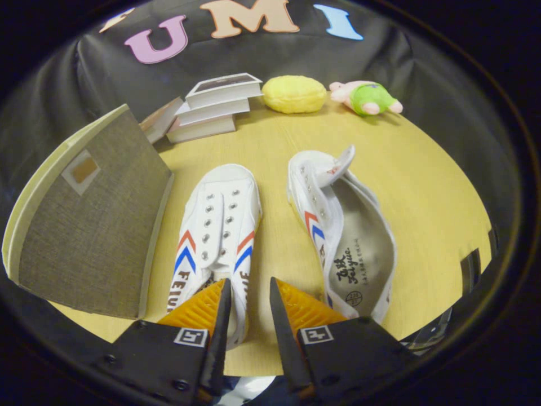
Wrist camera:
> From where this photo was taken, how far away is the spot at pixel (261, 224)? (Unit: inches) Number only.
8.3
> between the spot at pixel (199, 299) and the spot at pixel (180, 210) which is further from camera
spot at pixel (180, 210)
> Which has the lower depth value, the spot at pixel (173, 122) or the spot at pixel (313, 320)?
spot at pixel (313, 320)
> Checking: how far is the spot at pixel (116, 132) from my camera right now? (Unit: inches) Number only.
5.9
> camera to the spot at pixel (217, 256) distance pls
(Unit: inches) Number only.
6.0
